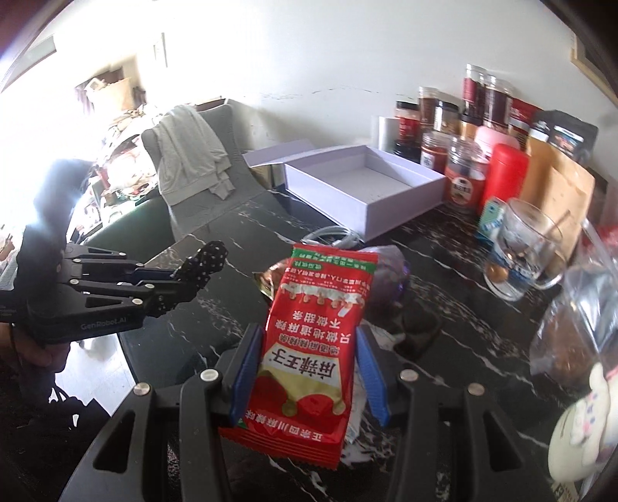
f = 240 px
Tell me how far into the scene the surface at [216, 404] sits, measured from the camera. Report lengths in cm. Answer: Close to 6.6 cm.
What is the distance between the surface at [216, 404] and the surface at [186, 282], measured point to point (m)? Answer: The distance is about 0.154 m.
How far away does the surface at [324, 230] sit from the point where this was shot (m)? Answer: About 0.345 m from the camera.
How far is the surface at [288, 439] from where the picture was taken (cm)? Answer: It's about 8.7 cm away.
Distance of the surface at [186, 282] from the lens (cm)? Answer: The camera is 19.4 cm from the surface at [186, 282].
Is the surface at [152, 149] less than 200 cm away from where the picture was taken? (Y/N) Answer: Y.
